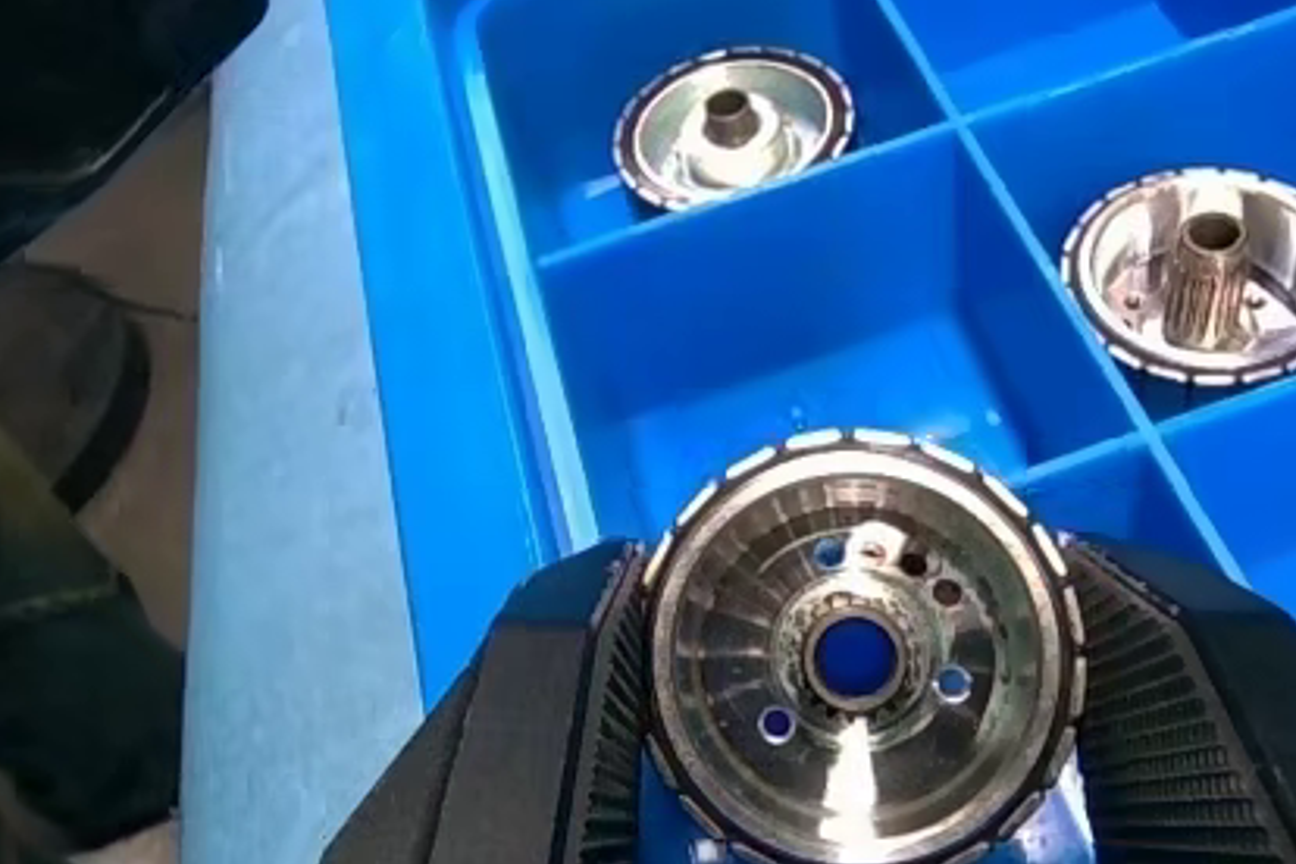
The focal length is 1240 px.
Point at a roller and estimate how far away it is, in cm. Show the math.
Pixel: (868, 662)
Edge pixels: (652, 666), (1081, 650)
Span in pixels = √((1081 - 652)² + (666 - 650)²) = 429 px
Actual span ≈ 3.3 cm
Distance = focal length × actual span / span in pixels = 1240 × 3.3 / 429 = 9.5 cm
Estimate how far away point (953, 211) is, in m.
0.165
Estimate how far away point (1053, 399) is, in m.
0.152
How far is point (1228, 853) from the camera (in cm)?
7.0
